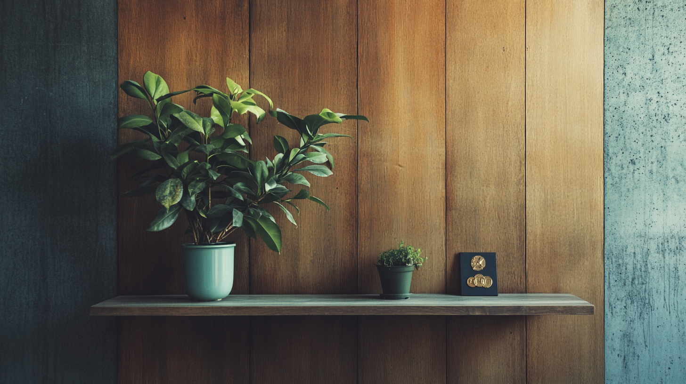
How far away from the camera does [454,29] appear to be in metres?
1.60

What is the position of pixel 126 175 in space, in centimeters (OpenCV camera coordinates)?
(-88, -7, 157)

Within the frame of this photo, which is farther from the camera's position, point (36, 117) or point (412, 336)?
point (412, 336)

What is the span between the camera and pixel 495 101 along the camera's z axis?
1.60 m

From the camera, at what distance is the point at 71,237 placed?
4.46 ft

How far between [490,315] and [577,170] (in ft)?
2.35

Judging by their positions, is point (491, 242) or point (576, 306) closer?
point (576, 306)

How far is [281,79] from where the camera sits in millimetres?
1605

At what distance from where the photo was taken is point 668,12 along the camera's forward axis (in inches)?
63.1

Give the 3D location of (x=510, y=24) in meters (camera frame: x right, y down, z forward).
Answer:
(0.70, -0.70, 1.60)

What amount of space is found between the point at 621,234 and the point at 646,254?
0.42ft

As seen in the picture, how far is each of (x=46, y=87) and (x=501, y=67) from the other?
1.67m

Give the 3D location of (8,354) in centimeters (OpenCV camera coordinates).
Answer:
(-96, 47, 111)

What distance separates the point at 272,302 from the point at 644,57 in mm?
1787

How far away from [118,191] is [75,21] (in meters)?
0.64

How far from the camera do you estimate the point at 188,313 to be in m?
1.30

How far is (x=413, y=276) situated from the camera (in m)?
1.58

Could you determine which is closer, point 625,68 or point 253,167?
point 253,167

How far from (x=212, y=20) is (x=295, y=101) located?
18.9 inches

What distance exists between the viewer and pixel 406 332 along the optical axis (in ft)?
5.18

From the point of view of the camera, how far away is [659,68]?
159cm
